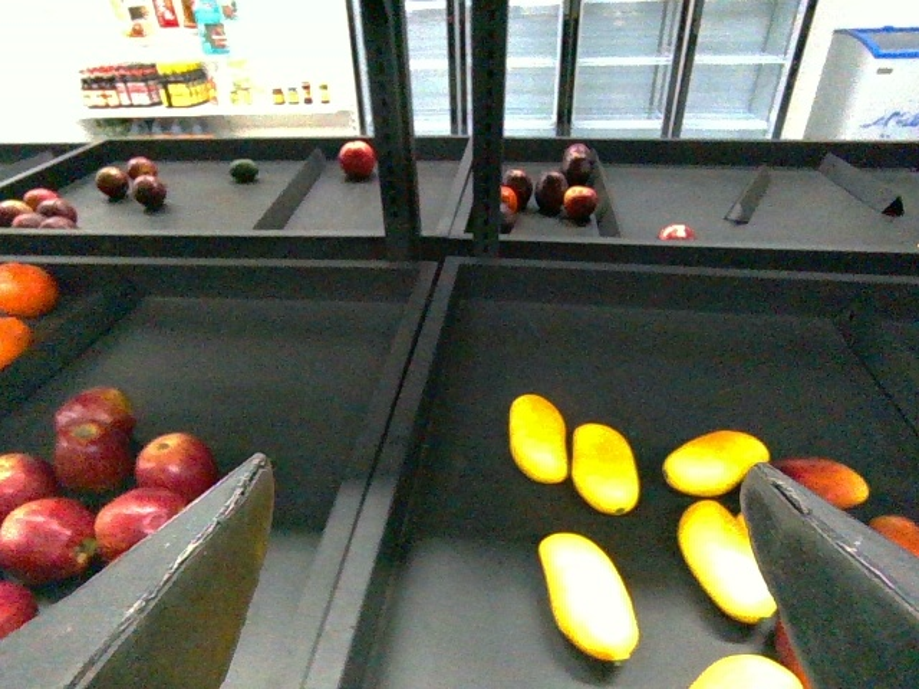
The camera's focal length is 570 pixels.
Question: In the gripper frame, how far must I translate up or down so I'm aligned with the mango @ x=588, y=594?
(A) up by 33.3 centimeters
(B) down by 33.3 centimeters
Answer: B

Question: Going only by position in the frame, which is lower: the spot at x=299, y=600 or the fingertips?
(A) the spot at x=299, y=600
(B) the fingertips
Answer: A

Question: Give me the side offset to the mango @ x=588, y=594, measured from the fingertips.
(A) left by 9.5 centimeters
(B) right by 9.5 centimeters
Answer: B

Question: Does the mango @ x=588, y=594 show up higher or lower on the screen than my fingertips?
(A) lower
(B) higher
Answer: A

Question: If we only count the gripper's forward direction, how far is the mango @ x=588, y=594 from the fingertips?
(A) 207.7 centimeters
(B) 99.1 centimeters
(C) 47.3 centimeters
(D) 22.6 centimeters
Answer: D

